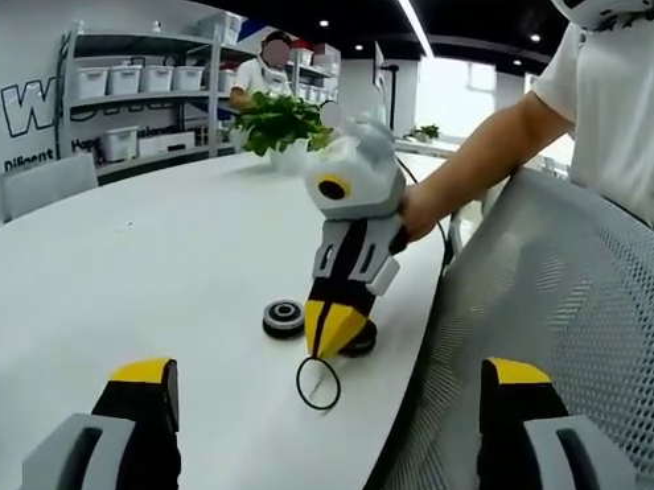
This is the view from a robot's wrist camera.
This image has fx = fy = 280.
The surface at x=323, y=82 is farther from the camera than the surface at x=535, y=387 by 403.1 centimeters.
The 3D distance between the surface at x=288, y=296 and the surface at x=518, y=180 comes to 32.9 centimeters.
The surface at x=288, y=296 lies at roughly 32.8 centimeters from the camera.
